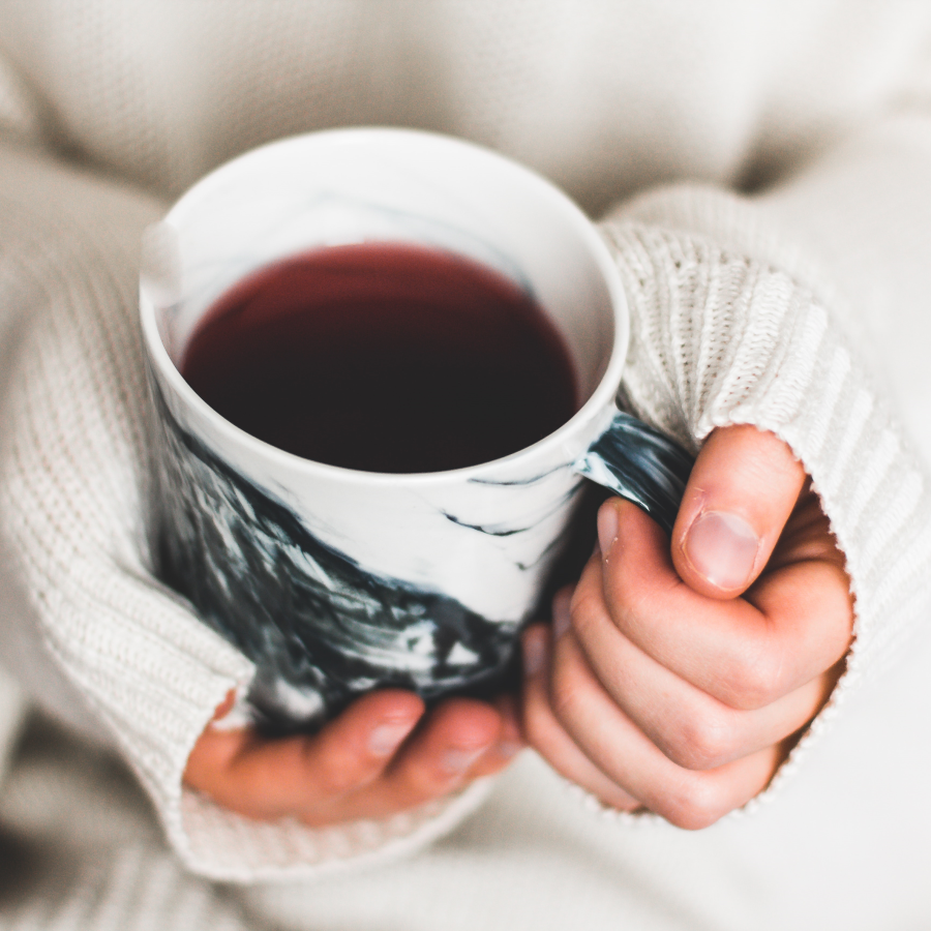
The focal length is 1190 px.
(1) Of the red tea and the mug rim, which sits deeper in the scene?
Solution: the red tea
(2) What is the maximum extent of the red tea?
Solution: 8 cm
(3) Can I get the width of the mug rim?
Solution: 8 cm
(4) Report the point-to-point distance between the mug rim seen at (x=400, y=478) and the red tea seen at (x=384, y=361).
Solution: 6 cm
